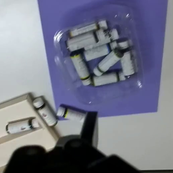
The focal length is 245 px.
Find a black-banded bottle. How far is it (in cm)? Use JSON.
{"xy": [21, 125], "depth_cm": 58.4}
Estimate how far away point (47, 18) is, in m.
0.483
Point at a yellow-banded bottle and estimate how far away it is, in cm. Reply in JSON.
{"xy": [71, 114], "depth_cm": 58.9}
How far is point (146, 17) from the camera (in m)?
0.513
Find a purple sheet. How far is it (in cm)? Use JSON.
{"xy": [153, 83], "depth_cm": 60.2}
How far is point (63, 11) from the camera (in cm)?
48.1
